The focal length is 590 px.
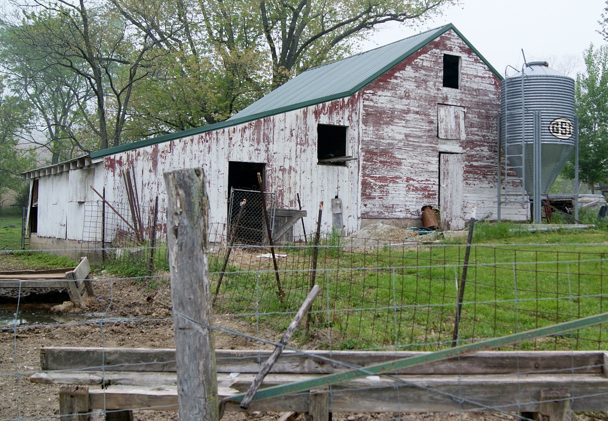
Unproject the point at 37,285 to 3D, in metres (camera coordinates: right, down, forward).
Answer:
(-4.26, 1.21, 9.42)

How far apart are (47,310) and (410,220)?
35.1 feet

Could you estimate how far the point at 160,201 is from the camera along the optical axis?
46.2 feet

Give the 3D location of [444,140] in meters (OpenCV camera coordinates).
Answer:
(4.31, -2.15, 18.07)

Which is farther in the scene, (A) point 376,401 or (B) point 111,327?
(B) point 111,327

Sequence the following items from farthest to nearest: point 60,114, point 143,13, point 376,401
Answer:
point 60,114
point 143,13
point 376,401

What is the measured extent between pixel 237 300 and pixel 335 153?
36.1 ft

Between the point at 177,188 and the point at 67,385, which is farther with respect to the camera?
the point at 67,385

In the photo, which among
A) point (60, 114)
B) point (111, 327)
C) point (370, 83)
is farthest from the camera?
point (60, 114)

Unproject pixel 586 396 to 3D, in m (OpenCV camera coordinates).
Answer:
(1.88, 1.24, 3.90)

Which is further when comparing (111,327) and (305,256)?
(305,256)

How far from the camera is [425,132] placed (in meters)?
17.7

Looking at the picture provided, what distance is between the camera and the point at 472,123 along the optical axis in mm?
18601

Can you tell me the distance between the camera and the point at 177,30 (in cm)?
2910

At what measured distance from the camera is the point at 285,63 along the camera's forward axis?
35.2m

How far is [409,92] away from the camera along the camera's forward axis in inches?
690

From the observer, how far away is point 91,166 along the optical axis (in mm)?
14779

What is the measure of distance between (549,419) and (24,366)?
17.5 feet

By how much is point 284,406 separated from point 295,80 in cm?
2189

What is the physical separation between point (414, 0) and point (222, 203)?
80.0ft

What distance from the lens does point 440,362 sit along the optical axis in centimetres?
458

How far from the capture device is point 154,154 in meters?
14.0

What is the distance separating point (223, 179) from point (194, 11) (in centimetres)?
2045
